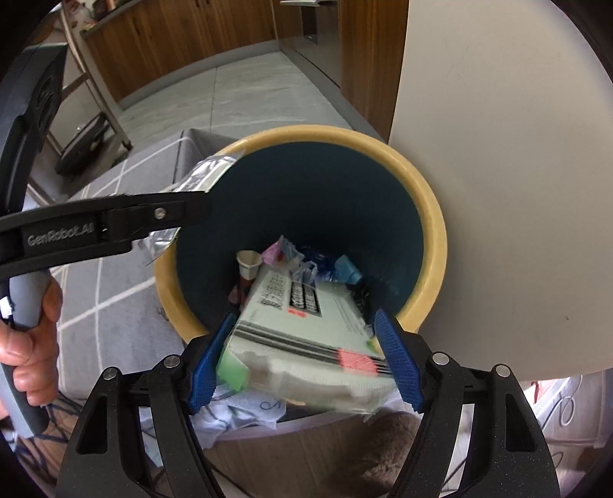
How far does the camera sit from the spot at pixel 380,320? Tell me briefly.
About 105 mm from the camera.
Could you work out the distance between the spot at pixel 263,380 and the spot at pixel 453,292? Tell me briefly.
Around 216 mm, point to point.
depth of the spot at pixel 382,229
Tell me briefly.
Somewhere near 277 mm.
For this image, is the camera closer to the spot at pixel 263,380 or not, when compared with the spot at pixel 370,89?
yes
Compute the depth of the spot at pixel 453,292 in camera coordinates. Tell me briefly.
About 215 mm from the camera.
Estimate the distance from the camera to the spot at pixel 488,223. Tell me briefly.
145 mm or so.
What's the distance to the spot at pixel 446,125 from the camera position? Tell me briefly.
The camera is 153 mm from the spot at pixel 446,125.
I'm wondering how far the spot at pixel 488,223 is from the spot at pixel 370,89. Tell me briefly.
approx 436 mm
